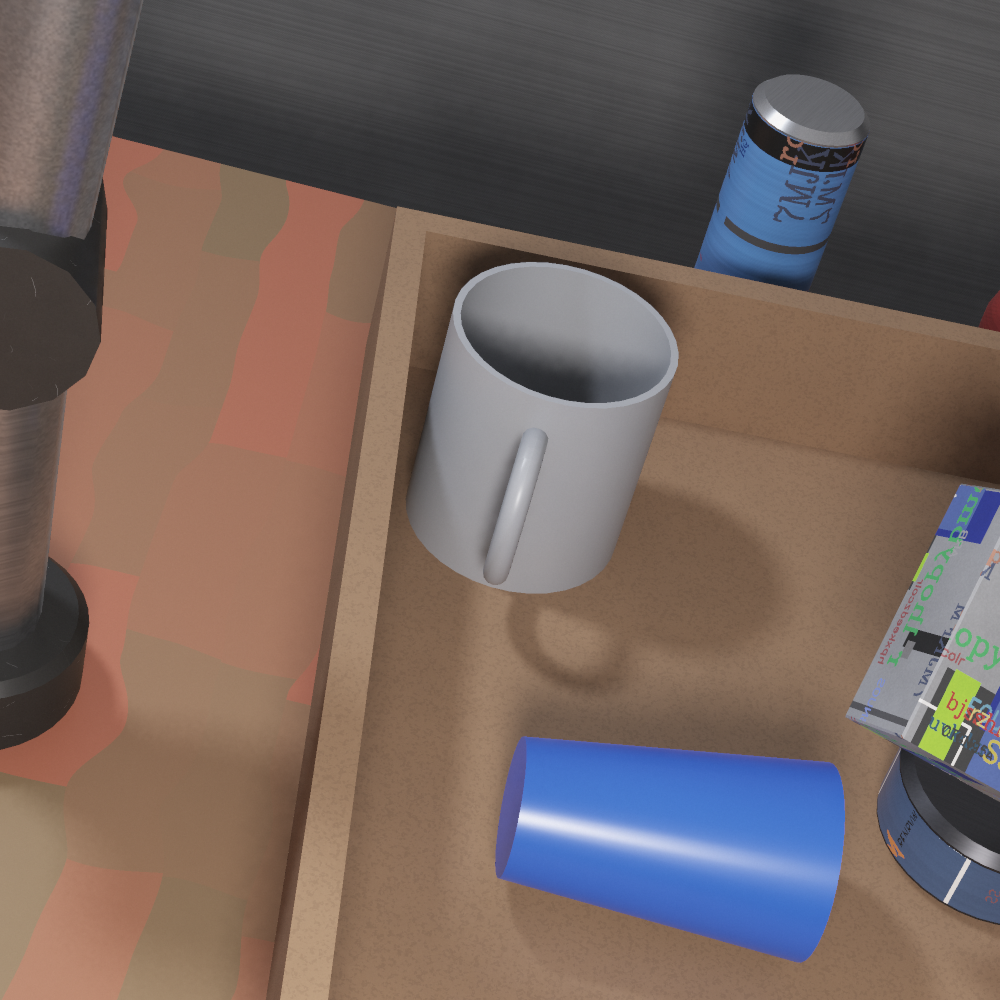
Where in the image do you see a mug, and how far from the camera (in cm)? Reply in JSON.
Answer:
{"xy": [537, 434], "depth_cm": 83.0}

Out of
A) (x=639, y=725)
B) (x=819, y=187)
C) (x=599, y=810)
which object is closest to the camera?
(x=599, y=810)

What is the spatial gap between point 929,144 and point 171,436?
614 mm

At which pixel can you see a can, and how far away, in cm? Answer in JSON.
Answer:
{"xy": [785, 182], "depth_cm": 96.3}

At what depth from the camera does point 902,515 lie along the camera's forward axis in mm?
980

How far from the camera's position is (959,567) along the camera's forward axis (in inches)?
29.03

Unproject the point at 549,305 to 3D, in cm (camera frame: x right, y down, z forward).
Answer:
(2.0, -7.9, 90.3)

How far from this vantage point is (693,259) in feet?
4.671

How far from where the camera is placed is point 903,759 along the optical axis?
0.822 m

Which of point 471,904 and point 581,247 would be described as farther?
point 581,247

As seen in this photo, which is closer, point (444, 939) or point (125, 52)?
point (125, 52)

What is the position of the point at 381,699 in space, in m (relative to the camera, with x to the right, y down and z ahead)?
(-0.044, 0.074, 0.832)

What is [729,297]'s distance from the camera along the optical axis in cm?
95.1

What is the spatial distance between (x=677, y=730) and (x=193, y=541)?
0.203m

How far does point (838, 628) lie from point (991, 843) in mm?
144

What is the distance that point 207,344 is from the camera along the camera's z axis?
0.969 meters

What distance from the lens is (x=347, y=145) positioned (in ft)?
4.594

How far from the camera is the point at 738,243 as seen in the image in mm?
991

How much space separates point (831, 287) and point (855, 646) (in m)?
0.554
